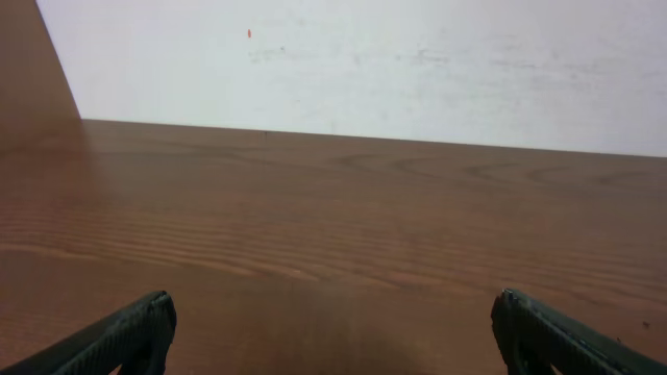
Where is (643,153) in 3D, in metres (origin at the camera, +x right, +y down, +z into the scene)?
(0.527, -0.059, 0.575)

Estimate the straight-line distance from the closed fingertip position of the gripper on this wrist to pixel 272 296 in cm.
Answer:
22.3

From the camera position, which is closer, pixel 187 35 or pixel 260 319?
pixel 260 319

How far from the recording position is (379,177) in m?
0.487

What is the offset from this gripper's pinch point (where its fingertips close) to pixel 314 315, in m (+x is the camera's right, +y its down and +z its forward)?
(-0.018, 0.074, 0.191)

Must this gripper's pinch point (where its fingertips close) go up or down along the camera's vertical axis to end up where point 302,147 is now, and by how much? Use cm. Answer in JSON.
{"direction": "up", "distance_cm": 10.1}

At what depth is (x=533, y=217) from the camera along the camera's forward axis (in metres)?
0.417

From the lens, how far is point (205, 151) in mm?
540

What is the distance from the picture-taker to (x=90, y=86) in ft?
1.950

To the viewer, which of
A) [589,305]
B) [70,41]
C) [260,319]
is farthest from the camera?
[70,41]

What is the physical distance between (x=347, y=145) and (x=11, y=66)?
53.5 centimetres

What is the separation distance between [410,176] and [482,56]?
0.218 metres

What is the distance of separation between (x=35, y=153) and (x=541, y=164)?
2.603ft

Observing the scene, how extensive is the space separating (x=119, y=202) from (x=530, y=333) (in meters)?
0.458

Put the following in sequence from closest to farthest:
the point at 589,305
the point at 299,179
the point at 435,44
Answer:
the point at 589,305 < the point at 299,179 < the point at 435,44

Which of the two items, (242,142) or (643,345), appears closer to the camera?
(643,345)

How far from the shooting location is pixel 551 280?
1.076 ft

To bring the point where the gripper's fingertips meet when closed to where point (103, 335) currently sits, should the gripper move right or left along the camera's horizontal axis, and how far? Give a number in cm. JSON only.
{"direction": "left", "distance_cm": 4.6}

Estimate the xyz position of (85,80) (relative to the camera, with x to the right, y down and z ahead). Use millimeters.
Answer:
(-441, -189, 589)

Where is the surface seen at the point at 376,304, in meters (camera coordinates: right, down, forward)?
(0.035, 0.103, 0.298)

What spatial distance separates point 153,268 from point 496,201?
1.343 feet

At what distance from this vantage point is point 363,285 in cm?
31.6

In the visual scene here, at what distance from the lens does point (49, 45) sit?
56.0 cm

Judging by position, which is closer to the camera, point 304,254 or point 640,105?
point 304,254

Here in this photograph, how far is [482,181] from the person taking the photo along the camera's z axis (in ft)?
1.601

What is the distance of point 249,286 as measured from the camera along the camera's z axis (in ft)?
1.013

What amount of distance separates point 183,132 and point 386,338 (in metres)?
0.501
